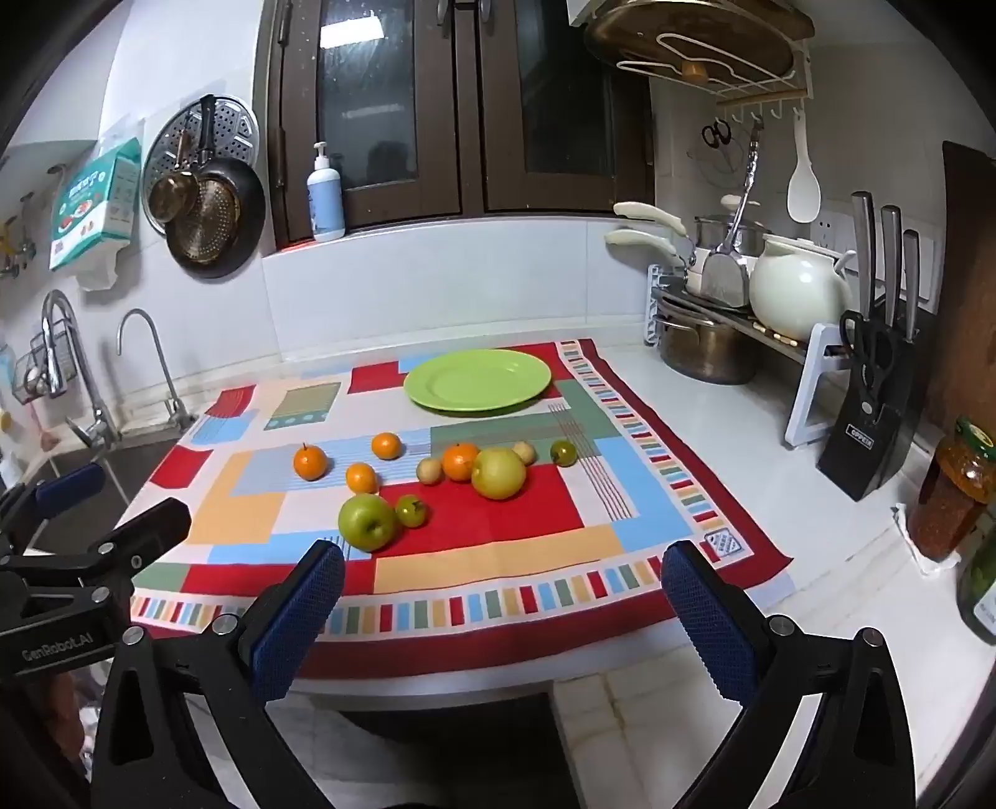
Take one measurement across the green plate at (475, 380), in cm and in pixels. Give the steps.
Real size ≈ 22.2 cm
Edges: (404, 385), (551, 376)
Apparent size = √((551 − 404)² + (385 − 376)²) = 147 px
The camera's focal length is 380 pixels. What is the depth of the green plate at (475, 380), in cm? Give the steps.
Distance = focal length × real size ÷ apparent size = 380 × 22.2 ÷ 147 = 57.4 cm
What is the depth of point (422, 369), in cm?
61.2
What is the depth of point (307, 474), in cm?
38.6
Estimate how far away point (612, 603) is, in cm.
25.5
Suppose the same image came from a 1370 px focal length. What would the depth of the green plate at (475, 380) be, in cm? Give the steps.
Distance = focal length × real size ÷ apparent size = 1370 × 22.2 ÷ 147 = 206.9 cm
